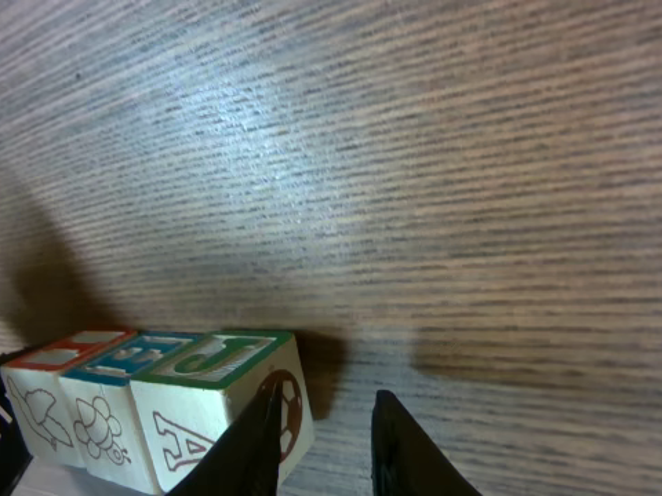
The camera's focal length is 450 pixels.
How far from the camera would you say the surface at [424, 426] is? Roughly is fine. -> Approx. 11 centimeters
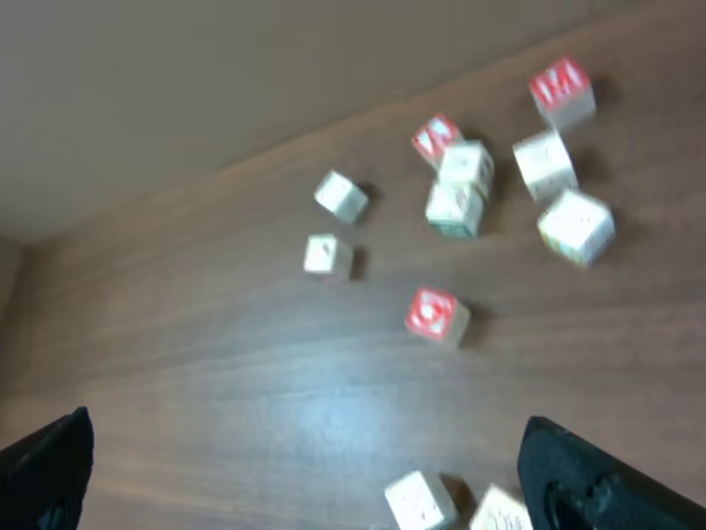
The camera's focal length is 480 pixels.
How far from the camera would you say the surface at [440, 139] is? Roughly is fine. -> Approx. 39 centimeters
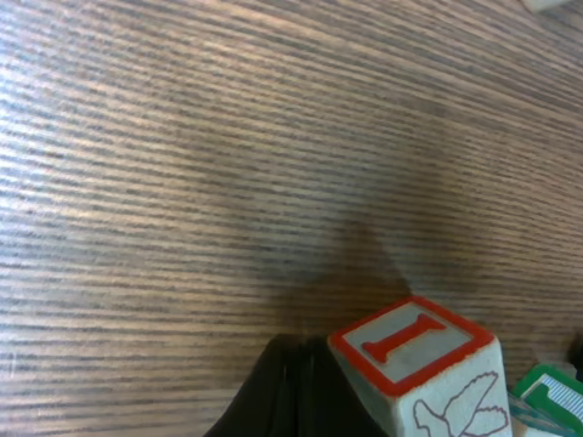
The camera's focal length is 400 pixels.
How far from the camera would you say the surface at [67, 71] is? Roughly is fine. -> Approx. 8 centimeters
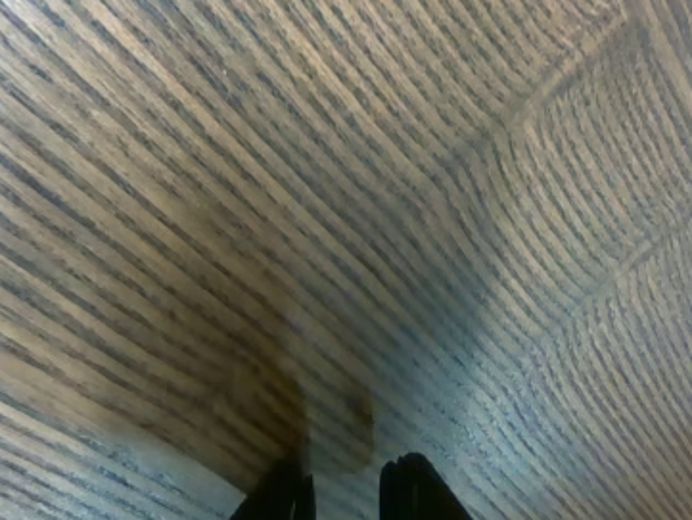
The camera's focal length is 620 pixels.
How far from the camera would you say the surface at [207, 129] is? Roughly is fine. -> Approx. 7 centimeters
